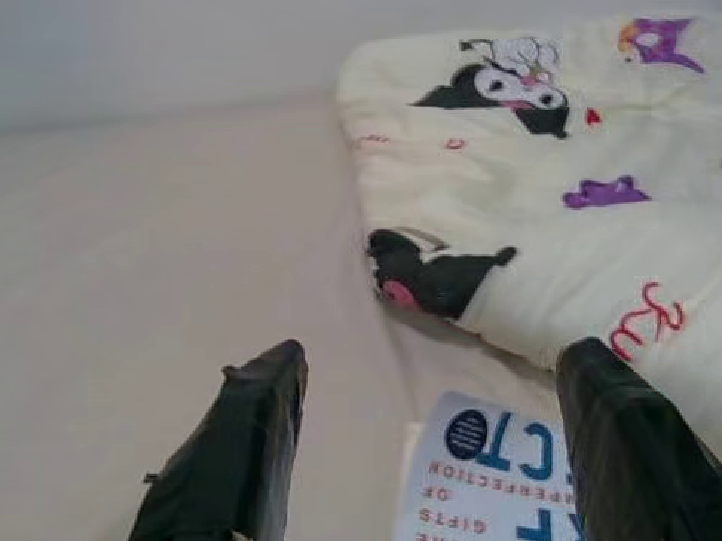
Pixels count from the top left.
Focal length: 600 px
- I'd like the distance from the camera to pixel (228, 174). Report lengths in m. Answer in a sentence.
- The estimated depth of pixel (228, 174) from the camera is 0.802 meters.
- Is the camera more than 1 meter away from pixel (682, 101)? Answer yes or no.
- no
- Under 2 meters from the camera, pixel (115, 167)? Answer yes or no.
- yes
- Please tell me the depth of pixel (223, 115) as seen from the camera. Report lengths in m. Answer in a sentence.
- As far as I can tell, pixel (223, 115) is 0.937 meters from the camera.
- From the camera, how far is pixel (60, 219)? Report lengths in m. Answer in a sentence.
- In this image, the depth of pixel (60, 219) is roughly 0.783 meters.
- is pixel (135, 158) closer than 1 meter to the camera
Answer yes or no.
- yes
